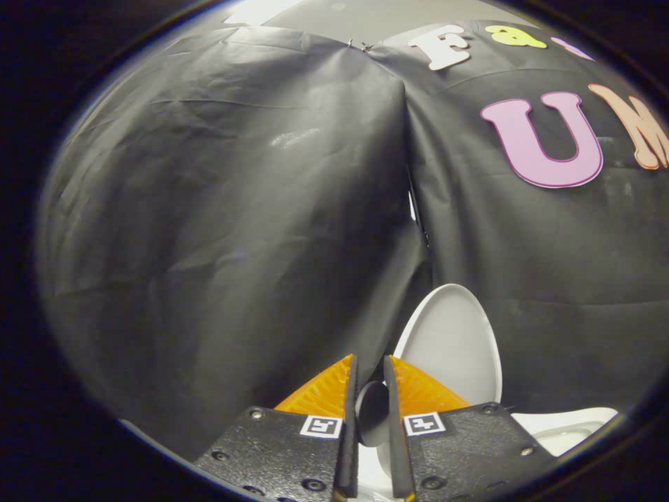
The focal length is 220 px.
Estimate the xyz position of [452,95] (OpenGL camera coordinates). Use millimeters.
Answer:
(321, 556, -444)

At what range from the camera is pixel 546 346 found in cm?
27.2

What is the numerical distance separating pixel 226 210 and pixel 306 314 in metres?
0.230

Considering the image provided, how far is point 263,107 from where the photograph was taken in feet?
1.365

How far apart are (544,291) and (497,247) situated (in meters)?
0.157

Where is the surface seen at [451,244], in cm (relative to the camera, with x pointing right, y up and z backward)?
(25.7, 1.8, -44.8)

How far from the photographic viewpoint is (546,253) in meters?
0.303

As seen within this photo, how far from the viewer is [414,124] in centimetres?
52.2

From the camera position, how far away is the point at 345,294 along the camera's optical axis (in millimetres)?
369

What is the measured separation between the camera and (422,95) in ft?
1.694

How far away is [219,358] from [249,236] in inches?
8.46

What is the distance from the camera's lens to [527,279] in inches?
13.12

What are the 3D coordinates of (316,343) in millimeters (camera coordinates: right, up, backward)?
(-34, -166, -328)

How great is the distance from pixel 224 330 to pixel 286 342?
0.313 ft

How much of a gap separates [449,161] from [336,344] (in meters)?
0.537

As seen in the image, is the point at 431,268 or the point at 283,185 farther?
the point at 431,268

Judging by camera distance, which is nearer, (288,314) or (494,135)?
(288,314)

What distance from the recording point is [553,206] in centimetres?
28.5

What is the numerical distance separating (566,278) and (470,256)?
238 millimetres

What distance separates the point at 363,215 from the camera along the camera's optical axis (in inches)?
16.14

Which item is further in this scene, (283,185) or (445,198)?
(445,198)
